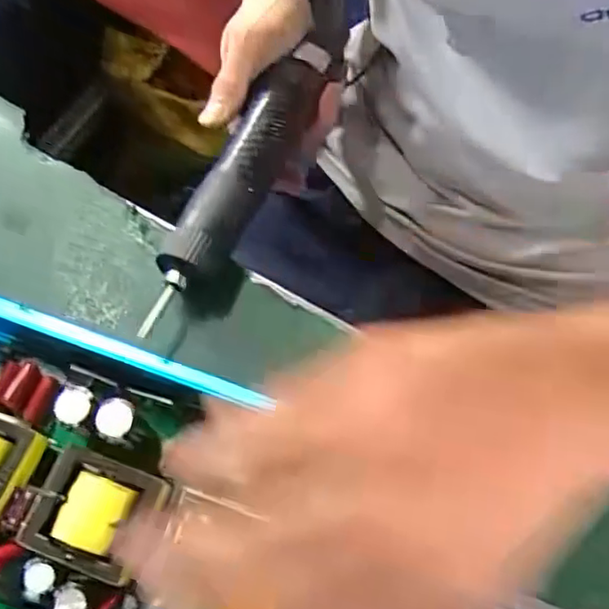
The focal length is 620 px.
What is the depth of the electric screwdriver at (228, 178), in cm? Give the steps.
Edges: (315, 44), (145, 338)
Actual size across the view ~ 19.4 cm
Size in the image = sqrt((315 - 145)**2 + (338 - 44)**2) = 340 px
Distance = focal length * actual size / size in the image = 620 * 19.4 / 340 = 35.4 cm
